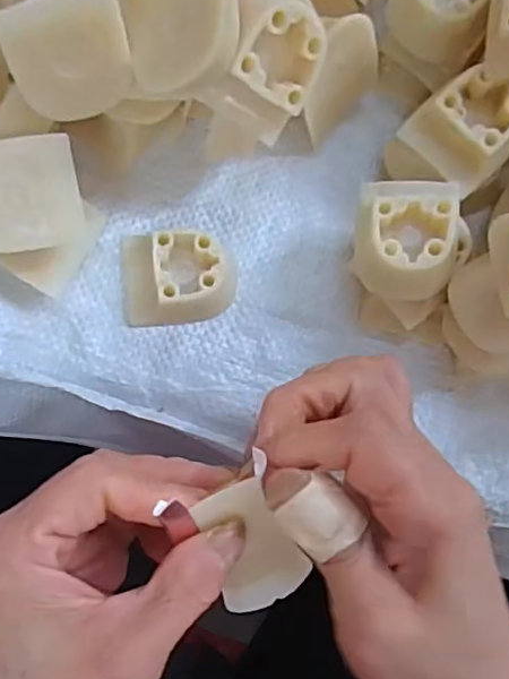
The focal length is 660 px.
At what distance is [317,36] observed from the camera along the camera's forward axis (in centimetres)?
24.5

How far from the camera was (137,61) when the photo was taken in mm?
240

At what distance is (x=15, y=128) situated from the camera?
10.06 inches

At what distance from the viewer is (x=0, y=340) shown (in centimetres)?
26.2

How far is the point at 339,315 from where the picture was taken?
29.8 centimetres

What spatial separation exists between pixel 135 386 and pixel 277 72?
127 millimetres

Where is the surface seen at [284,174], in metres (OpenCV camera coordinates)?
(0.012, -0.070, 0.309)

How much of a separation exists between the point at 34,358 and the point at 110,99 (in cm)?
10.1

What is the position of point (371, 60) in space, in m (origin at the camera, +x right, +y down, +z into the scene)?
(0.047, -0.112, 0.299)

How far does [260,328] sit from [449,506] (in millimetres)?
127

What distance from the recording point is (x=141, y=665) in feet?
0.57

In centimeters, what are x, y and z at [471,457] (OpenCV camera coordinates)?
(9.4, 5.3, 29.3)

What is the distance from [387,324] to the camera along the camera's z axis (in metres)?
0.30

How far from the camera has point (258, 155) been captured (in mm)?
310

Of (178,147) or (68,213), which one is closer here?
(68,213)

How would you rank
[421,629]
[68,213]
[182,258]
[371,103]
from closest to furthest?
[421,629] < [68,213] < [182,258] < [371,103]

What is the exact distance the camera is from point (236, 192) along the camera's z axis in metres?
0.30

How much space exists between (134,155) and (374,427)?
0.568ft

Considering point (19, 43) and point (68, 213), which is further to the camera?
point (68, 213)

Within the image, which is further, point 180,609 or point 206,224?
point 206,224

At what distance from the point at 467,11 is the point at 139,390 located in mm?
196

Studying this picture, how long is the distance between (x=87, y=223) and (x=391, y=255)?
0.12 meters

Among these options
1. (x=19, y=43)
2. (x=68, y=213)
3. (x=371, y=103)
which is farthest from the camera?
(x=371, y=103)
